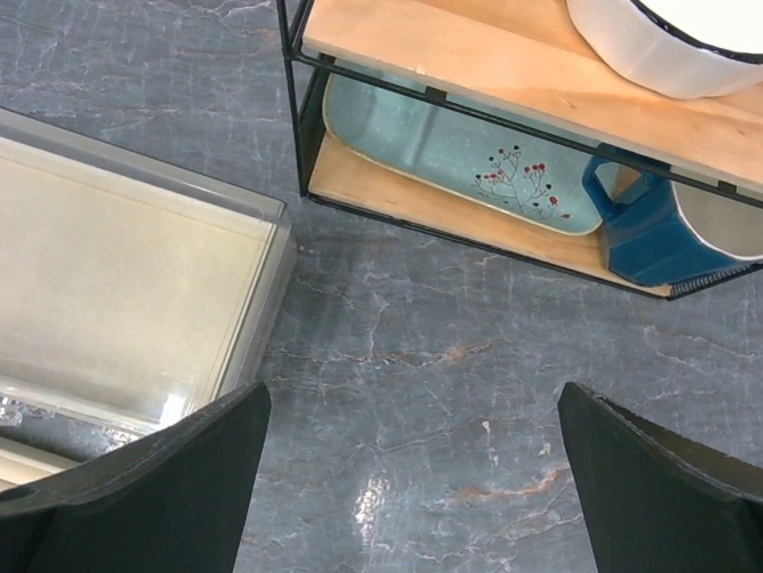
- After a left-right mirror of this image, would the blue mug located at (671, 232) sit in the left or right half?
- Left
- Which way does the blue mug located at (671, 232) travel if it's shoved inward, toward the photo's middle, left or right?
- Left
